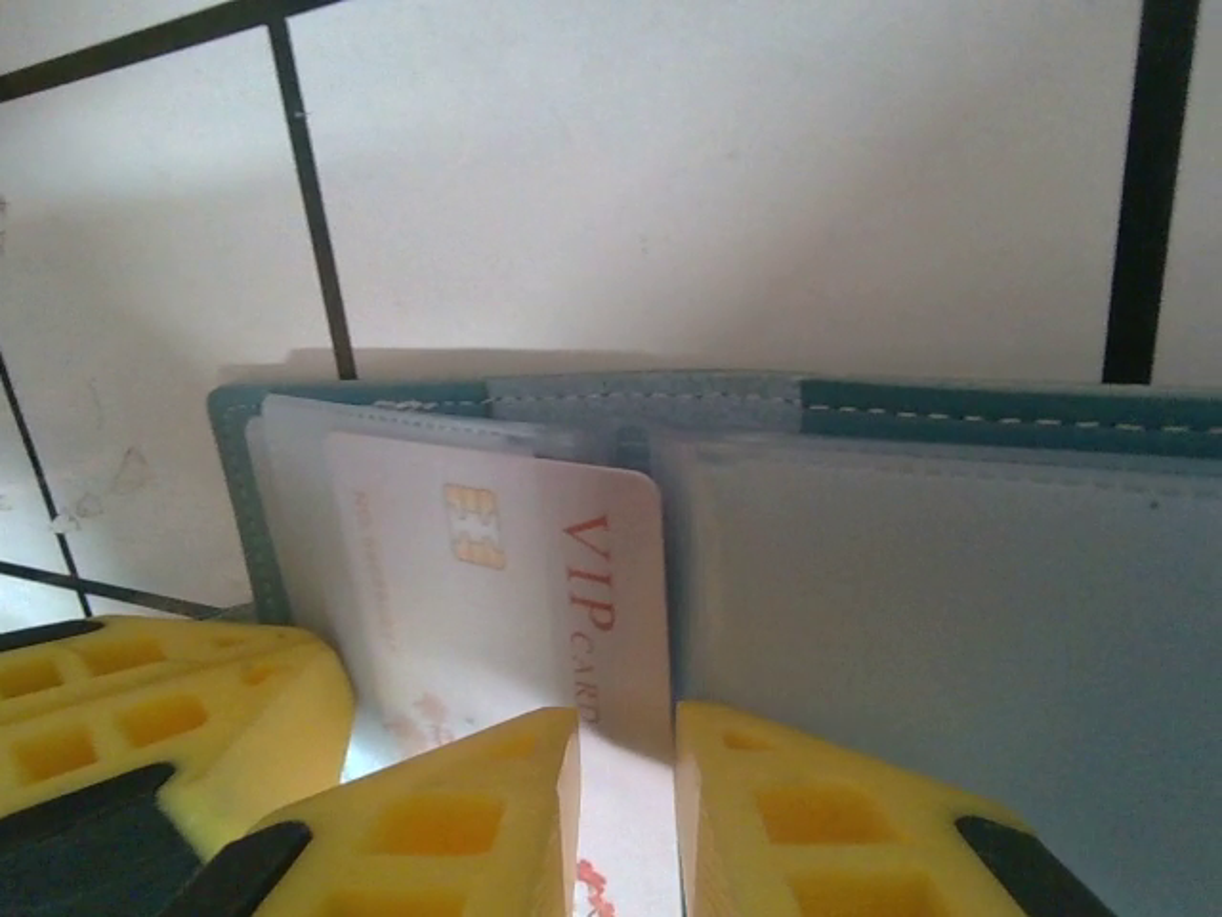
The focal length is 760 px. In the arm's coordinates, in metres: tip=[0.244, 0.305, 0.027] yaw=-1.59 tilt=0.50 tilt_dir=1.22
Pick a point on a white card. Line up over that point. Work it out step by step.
White card: pixel (506, 572)
Spot straight below the gripper: (637, 731)
Error right in the image ≈ -0.019 m
Error up in the image ≈ 0.019 m
Image right, in the arm's axes = (cos(yaw), sin(yaw)) = (cos(-1.59), sin(-1.59)) = (-0.019, -1.000)
Image up, in the arm's axes = (-sin(yaw), cos(yaw)) = (1.000, -0.019)
Move = error right * image right + error up * image up = -0.019 * (-0.019, -1.000) + 0.019 * (1.000, -0.019) = (0.019, 0.019) m
Target = tip + move = (0.244, 0.305) + (0.019, 0.019) = (0.263, 0.324) m
Distance to move = sqrt(0.019^2 + 0.019^2) = 0.027 m
Lined up already (within 0.02 m)? 0.027 >= 0.02, so no
